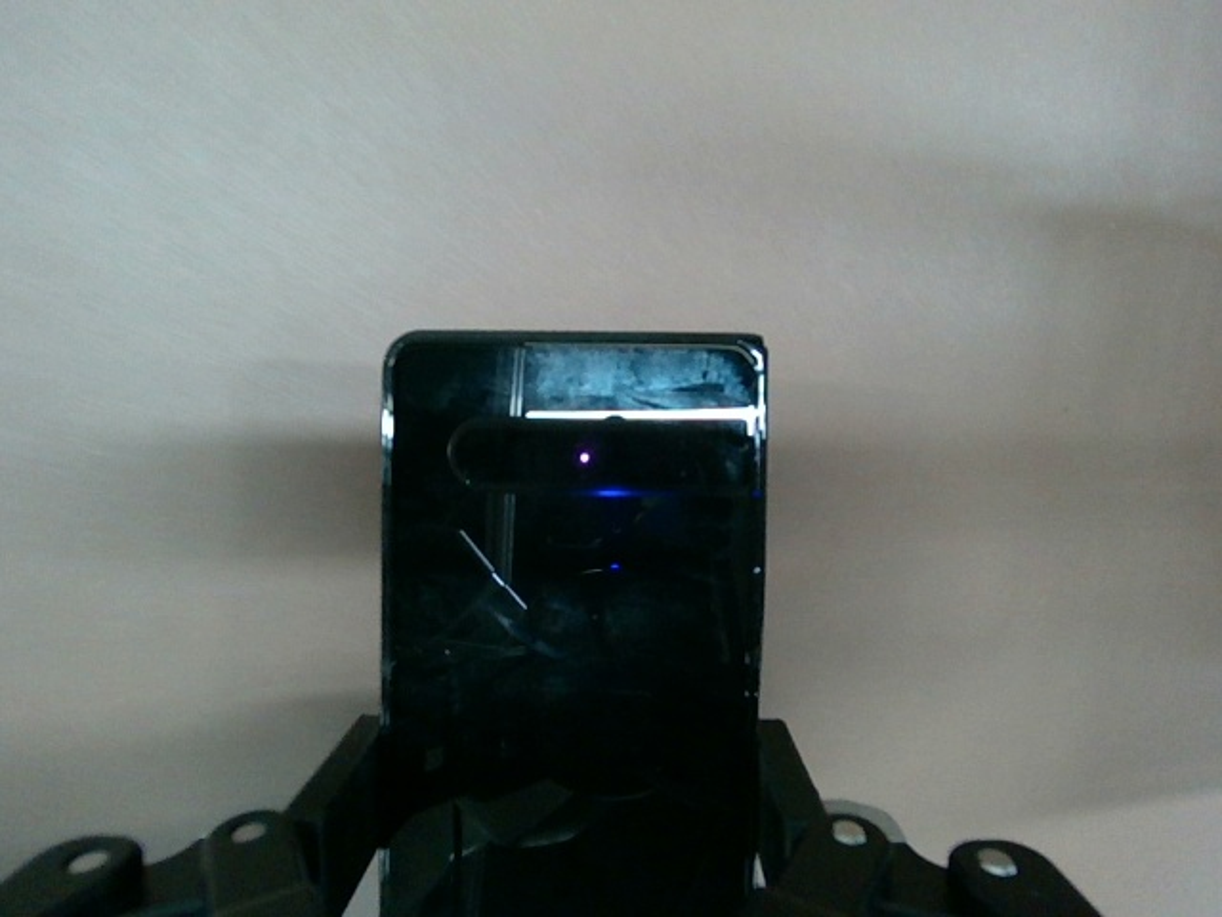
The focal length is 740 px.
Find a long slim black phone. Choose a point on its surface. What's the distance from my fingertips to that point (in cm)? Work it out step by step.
Where the fingertips would meet: pixel (570, 746), depth ~ 16.4 cm
Long slim black phone: pixel (575, 482), depth ~ 12.9 cm
Ahead = object depth - fingertip depth = 12.9 - 16.4 = -3.5 cm
Right of the fingertips ~ 0.3 cm
Down from the fingertips ~ -6.0 cm
Total distance = sqrt(ahead**2 + right**2 + down**2) = sqrt((-3.5)**2 + 0.3**2 + (-6.0)**2) = 7.0 cm
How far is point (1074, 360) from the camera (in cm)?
23.3
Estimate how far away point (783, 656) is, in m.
0.22
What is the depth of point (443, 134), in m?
0.17
